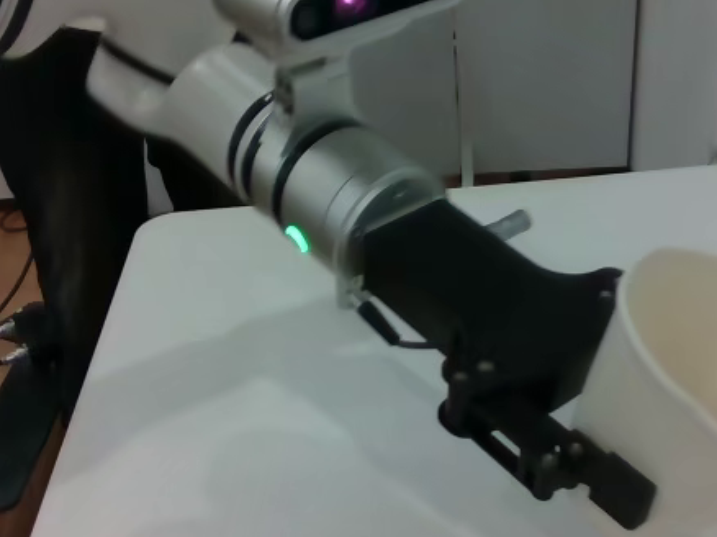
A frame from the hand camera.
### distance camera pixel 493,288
About 35.7 cm.

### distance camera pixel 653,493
About 30.4 cm.

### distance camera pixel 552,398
About 34.0 cm.

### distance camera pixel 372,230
About 38.6 cm.

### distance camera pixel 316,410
About 55.5 cm.

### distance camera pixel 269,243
About 72.0 cm.

